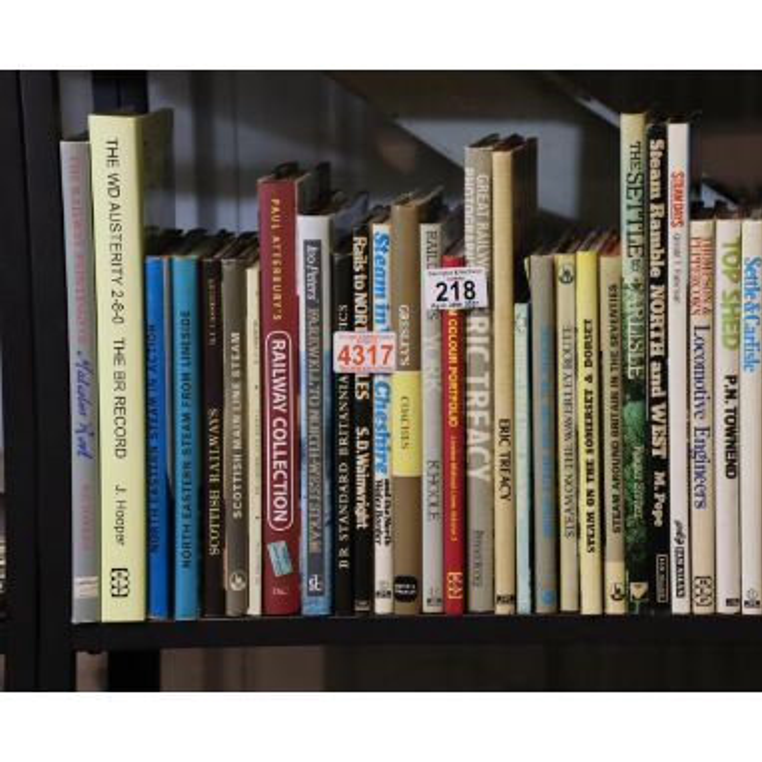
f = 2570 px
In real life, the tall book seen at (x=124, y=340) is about 0.3 metres long.
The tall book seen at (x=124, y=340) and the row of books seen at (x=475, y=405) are 0.2 metres apart.
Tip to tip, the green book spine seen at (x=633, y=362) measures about 0.3 metres.
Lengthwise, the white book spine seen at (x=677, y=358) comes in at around 0.3 metres.
